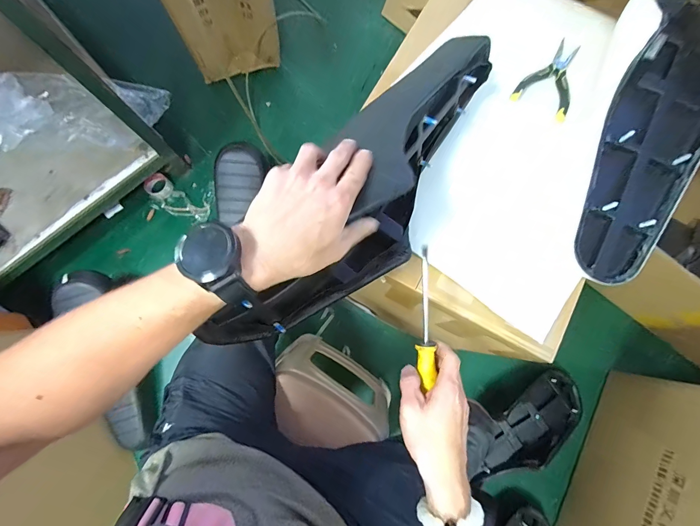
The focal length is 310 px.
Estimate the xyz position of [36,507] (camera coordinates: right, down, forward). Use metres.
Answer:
(-0.479, 0.373, 0.478)

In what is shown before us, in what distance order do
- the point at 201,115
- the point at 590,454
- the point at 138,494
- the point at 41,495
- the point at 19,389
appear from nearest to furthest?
the point at 19,389, the point at 138,494, the point at 41,495, the point at 590,454, the point at 201,115

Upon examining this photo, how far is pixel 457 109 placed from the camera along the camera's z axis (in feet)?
1.652

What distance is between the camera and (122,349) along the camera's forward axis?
0.228m

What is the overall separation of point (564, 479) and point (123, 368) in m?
1.260

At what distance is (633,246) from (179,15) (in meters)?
1.373

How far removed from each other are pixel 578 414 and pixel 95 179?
1.691m

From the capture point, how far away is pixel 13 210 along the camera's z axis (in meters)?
0.996

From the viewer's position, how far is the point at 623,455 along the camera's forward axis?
0.864 m

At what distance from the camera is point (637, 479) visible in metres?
0.801

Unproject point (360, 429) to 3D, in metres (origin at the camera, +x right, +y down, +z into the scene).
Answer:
(0.019, 0.304, 0.571)

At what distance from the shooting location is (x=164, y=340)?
24.4 centimetres

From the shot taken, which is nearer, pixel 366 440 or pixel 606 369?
pixel 366 440

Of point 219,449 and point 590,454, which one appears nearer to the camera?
point 219,449

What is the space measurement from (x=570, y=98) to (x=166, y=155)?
112.7 cm

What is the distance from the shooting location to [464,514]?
0.287 m

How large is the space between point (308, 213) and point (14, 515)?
0.632 meters

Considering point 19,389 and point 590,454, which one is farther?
point 590,454

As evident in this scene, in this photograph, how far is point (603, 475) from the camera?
0.884 meters

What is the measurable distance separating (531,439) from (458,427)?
81.7 cm

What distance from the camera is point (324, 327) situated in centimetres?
108.9

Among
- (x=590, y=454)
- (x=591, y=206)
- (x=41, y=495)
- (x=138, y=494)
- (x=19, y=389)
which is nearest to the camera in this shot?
(x=19, y=389)

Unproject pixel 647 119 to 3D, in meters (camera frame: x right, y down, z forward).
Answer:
(0.443, -0.213, 0.466)
